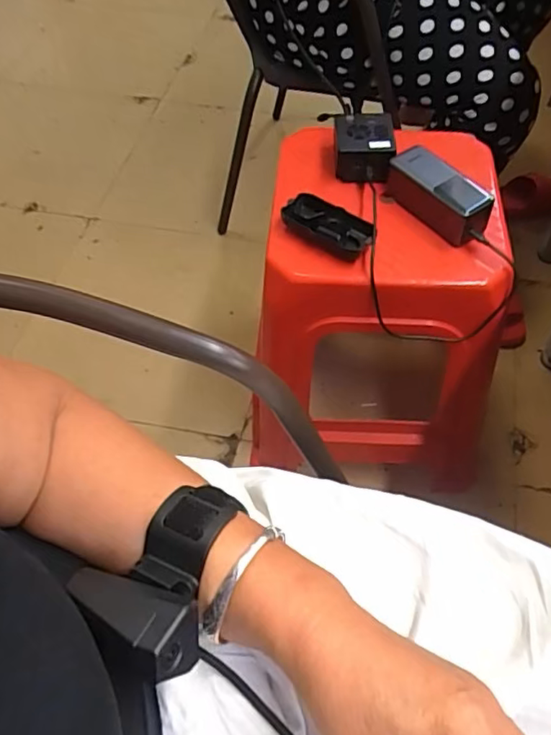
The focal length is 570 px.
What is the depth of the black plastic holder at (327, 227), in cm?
66.3
